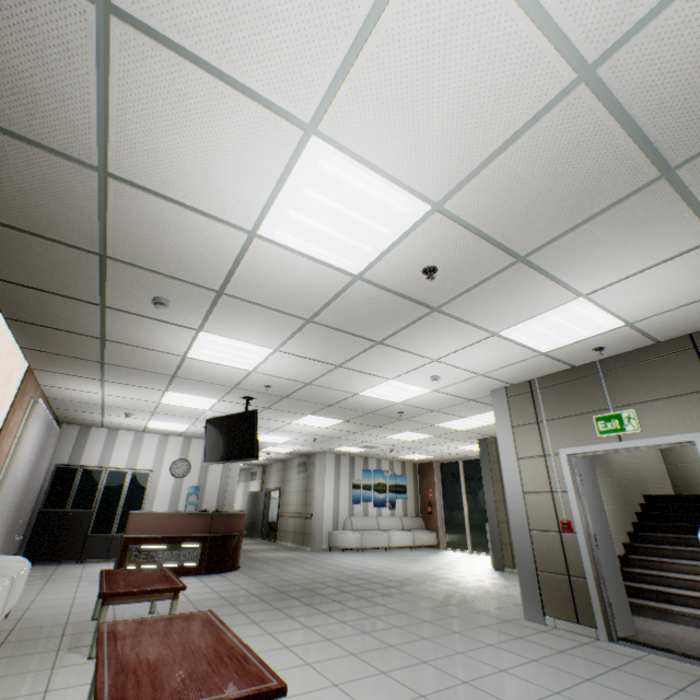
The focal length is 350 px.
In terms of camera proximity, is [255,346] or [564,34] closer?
[564,34]

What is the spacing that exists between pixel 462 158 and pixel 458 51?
57 cm

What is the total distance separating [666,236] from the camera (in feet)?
8.85

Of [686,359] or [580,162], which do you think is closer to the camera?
[580,162]

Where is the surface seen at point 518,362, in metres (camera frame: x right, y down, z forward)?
(2.42, 0.18, 5.01)

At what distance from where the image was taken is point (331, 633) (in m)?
4.09

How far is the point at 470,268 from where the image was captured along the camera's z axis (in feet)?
10.2

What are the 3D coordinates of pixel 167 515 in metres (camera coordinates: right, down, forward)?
(-3.80, 3.46, 7.30)

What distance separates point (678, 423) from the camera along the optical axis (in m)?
3.99

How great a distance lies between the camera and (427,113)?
1898 mm

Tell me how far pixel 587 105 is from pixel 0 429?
7.56m

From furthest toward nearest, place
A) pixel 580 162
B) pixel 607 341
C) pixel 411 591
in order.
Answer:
pixel 411 591
pixel 607 341
pixel 580 162

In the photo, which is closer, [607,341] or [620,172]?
[620,172]

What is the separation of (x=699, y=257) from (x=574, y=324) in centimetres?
122

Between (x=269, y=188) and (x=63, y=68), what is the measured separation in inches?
44.2

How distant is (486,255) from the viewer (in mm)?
2938

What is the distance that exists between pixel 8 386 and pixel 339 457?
1054 centimetres

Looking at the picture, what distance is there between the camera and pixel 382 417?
26.6 ft

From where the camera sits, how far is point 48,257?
309 cm

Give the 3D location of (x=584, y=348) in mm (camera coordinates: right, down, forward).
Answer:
(3040, -21, 4535)

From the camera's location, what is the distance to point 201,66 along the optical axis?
1.73 meters

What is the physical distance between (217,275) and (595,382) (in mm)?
5001

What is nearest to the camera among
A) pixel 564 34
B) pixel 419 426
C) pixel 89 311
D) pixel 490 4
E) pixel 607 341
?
pixel 490 4
